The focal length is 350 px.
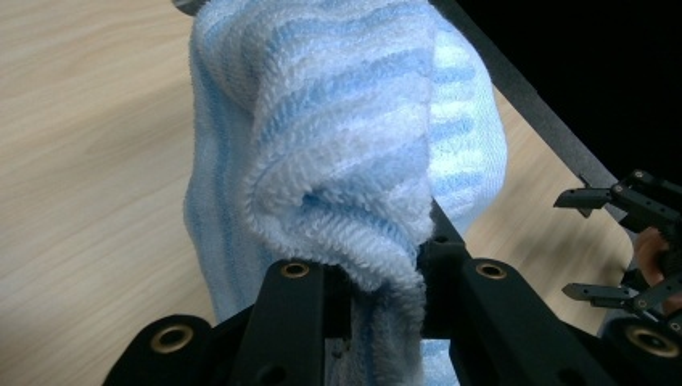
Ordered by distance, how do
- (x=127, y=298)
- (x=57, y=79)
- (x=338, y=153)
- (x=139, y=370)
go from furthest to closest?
(x=57, y=79) → (x=127, y=298) → (x=338, y=153) → (x=139, y=370)

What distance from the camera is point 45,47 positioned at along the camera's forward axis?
0.278m

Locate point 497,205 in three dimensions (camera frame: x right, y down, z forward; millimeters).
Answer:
(171, 14, 374)

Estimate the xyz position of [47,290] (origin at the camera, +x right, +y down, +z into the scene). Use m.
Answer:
(-0.189, 0.063, 0.223)

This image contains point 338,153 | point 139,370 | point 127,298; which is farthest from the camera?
point 127,298

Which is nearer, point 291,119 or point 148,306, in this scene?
point 291,119

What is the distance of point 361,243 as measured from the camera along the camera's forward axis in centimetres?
7.5

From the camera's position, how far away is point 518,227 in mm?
373

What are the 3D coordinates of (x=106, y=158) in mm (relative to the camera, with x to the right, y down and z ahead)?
(-177, -26, 263)

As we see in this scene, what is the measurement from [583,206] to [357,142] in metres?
0.324

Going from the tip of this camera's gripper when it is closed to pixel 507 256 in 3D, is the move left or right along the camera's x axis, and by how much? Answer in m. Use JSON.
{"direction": "right", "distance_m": 0.161}

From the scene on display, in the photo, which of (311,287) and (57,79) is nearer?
(311,287)

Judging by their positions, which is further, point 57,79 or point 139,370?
point 57,79

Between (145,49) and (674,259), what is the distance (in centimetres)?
47.8

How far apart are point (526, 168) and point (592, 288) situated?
0.177 m

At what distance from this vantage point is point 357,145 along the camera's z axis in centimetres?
7.5

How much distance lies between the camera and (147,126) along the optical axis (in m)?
0.282

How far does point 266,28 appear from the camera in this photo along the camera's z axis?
85mm

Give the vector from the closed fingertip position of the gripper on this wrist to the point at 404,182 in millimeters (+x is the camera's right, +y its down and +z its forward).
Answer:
(4, -9, -35)

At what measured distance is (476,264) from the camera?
0.247 feet

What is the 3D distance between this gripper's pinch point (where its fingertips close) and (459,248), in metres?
0.038

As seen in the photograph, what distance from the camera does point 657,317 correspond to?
0.258 metres

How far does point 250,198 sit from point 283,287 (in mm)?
23

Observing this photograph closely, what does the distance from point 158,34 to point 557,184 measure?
0.461 meters

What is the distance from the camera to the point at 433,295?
78mm

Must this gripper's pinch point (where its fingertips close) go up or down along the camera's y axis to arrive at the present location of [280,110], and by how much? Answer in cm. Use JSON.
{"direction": "up", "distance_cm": 2.5}

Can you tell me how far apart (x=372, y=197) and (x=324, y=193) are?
11 millimetres
